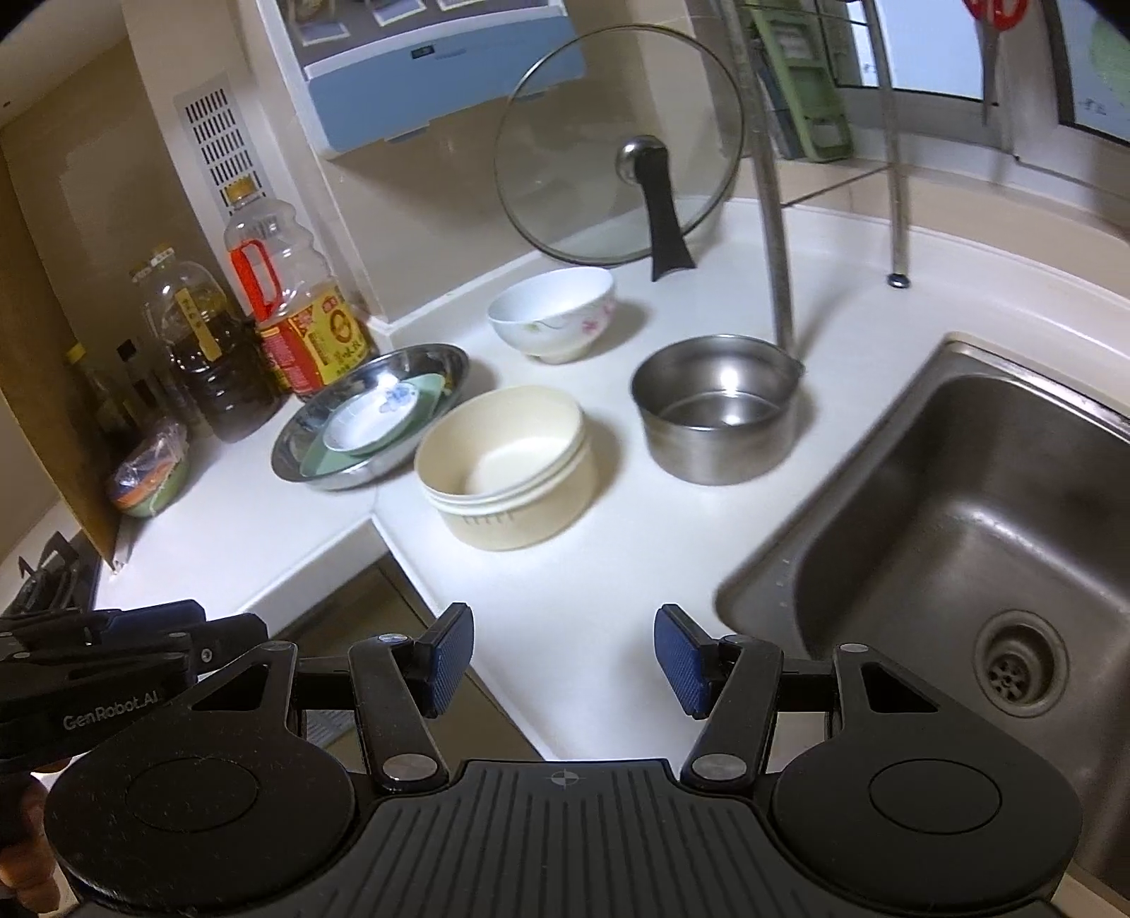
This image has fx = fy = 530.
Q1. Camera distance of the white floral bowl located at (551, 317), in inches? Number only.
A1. 17.0

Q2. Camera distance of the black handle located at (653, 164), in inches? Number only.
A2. 19.5

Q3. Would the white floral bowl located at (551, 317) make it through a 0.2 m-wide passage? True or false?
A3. true

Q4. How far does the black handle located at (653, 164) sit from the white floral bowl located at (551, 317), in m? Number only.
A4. 0.245

